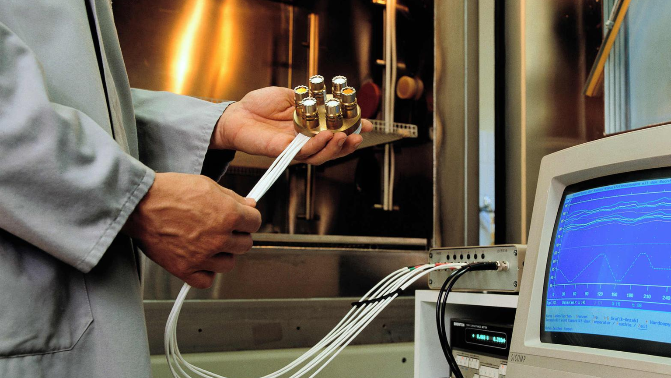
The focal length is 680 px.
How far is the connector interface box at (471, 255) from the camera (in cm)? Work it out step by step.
Endpoints: (428, 262), (523, 264)
Physical size ≈ 13.7 cm
Apparent size = √((523 − 428)² + (264 − 262)²) = 95 px
Depth = focal length × physical size / apparent size = 680 × 13.7 / 95 = 98.1 cm
